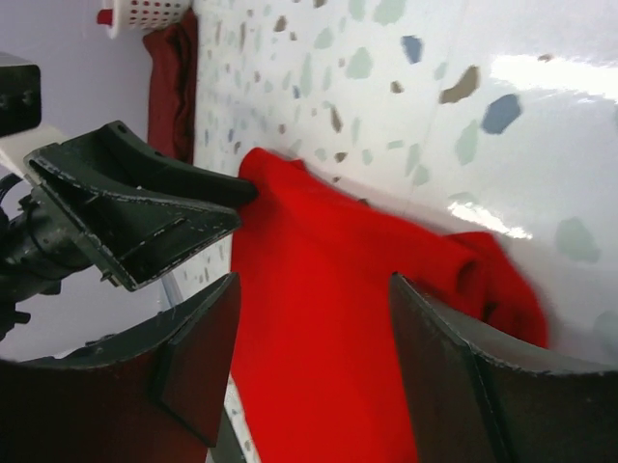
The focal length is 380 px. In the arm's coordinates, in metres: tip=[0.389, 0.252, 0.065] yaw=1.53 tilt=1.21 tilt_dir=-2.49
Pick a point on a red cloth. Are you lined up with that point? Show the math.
Red cloth: at (316, 255)
Where the gripper would land if lowered vertically: (387, 274)
Gap right in the image ≈ -0.063 m
Gap up in the image ≈ 0.002 m
Image right, in the arm's axes = (cos(yaw), sin(yaw)) = (cos(1.53), sin(1.53)) = (0.041, 0.999)
Image up, in the arm's axes = (-sin(yaw), cos(yaw)) = (-0.999, 0.041)
Move = gap right × image right + gap up × image up = -0.063 × (0.041, 0.999) + 0.002 × (-0.999, 0.041) = (-0.005, -0.063) m
Target = tip + move = (0.389, 0.252) + (-0.005, -0.063) = (0.384, 0.189) m
Distance to move = √((-0.005)² + (-0.063)²) = 0.063 m
Lined up (within 0.02 m)? 0.063 ≥ 0.02, so no
